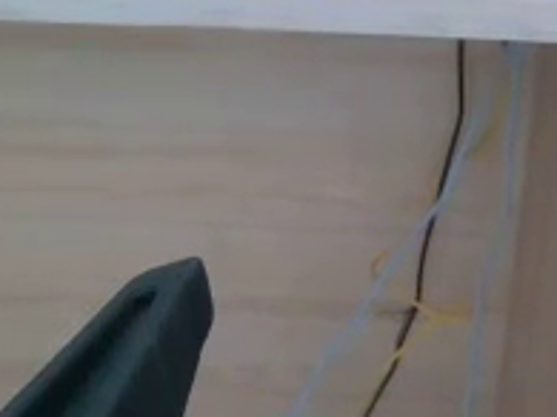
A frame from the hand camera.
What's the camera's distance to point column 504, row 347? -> 954mm
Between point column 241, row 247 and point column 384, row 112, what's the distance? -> 213mm
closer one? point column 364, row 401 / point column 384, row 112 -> point column 384, row 112
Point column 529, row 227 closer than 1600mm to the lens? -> yes
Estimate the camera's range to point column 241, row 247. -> 942mm
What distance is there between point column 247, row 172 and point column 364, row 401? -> 339mm
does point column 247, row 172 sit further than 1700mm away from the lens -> no
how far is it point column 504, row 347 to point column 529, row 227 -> 233mm
